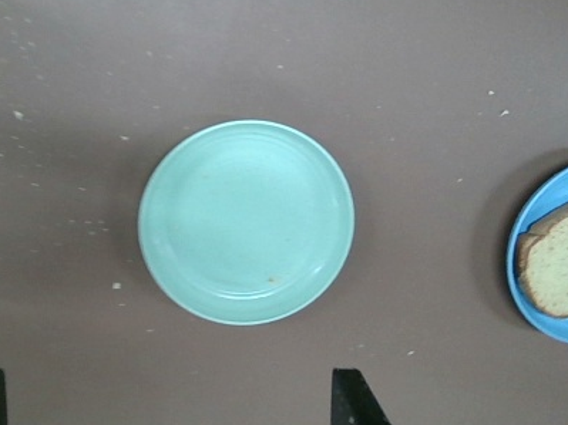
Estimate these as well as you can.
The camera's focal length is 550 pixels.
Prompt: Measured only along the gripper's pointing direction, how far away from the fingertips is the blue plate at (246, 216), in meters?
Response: 0.364

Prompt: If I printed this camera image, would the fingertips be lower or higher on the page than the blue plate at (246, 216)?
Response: lower

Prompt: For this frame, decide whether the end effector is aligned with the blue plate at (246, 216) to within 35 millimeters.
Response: no

